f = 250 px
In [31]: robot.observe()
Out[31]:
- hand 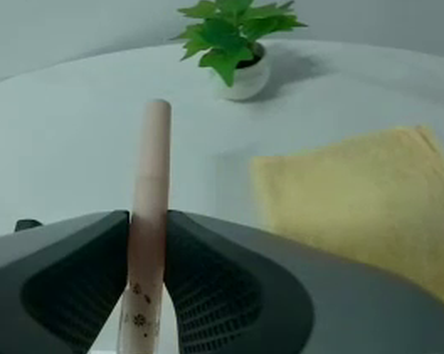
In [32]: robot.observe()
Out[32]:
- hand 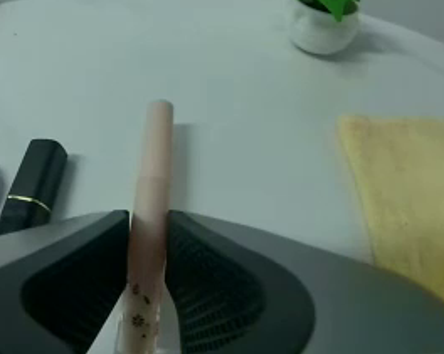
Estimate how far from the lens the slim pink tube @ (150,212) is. Approximately 12.1 cm.
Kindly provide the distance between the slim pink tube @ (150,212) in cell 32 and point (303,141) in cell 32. About 10.2 cm.
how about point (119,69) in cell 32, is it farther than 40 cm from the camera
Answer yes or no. No
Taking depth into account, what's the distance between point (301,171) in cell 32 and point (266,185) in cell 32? Best guess: 2.3 cm.
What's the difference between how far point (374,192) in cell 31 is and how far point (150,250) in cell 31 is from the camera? Estimated 6.7 cm.
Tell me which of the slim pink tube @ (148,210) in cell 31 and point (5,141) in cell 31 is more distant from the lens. Looks like point (5,141) in cell 31.
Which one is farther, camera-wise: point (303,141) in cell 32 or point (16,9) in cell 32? Point (16,9) in cell 32 is further.
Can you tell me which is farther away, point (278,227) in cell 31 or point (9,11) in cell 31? Point (9,11) in cell 31, by depth.
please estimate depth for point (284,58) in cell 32 It's 20.1 cm away.
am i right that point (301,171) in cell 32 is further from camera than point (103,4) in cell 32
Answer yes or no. No
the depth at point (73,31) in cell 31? Roughly 28.2 cm from the viewpoint.
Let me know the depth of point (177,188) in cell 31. Maybe 20.3 cm.
